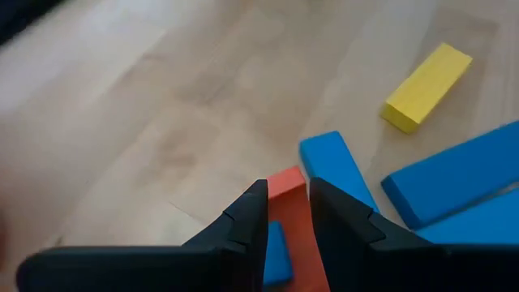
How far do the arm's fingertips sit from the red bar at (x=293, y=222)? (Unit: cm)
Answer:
Distance is 2.2 cm.
